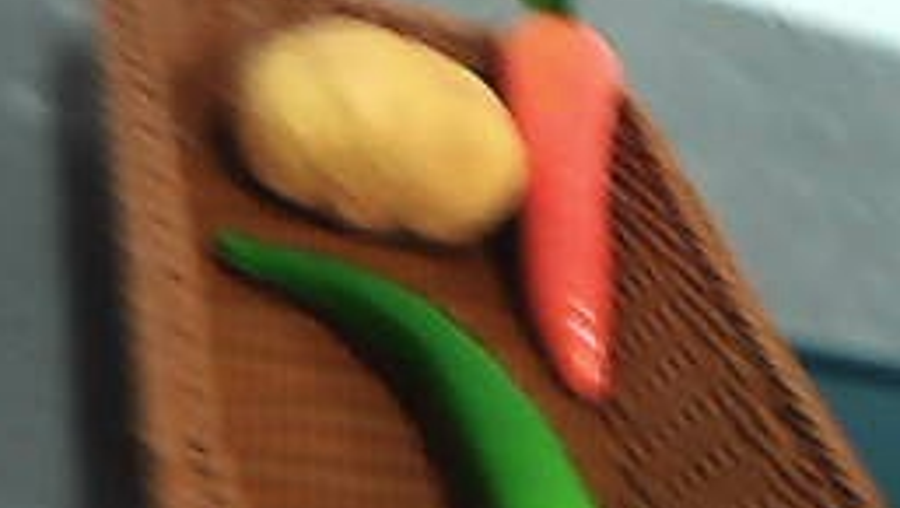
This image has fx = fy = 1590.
Edge to edge, how wide is the potato?
Answer: 6.2 cm.
Give the true size of the potato along its longest axis.
Answer: 9.7 cm.
How far is the potato from me, looking through this camera?
Answer: 47.8 cm.
Find the distance between the pepper and the camera.
Answer: 42.5 cm.
what depth is the carrot at
Answer: 50.9 cm.
